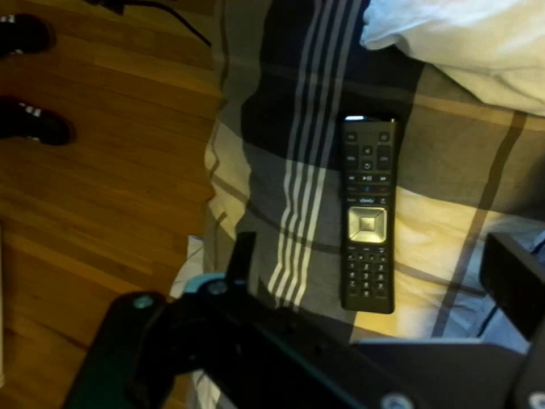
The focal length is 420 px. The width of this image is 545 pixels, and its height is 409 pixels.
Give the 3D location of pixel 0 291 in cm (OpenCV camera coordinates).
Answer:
(-110.4, 35.5, 173.7)

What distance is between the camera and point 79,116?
4.198ft

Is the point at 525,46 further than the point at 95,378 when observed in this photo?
Yes

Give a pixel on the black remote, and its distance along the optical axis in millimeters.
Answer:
[367, 272], 378 millimeters

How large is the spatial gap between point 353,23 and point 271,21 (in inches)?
3.37

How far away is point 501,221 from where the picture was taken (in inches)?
13.17

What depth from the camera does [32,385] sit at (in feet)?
6.31

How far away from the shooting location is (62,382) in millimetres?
1830

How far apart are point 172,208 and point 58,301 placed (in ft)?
2.43

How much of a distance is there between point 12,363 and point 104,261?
2.994ft

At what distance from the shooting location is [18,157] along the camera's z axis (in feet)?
4.73

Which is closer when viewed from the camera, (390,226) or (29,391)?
(390,226)

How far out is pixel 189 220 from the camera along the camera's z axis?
1.26 m

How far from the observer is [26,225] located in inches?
60.95

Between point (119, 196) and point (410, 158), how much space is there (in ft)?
3.80

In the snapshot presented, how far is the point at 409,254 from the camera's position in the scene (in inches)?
14.75

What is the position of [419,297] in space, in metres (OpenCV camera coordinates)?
(0.140, 0.089, 0.389)

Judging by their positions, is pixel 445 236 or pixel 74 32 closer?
pixel 445 236
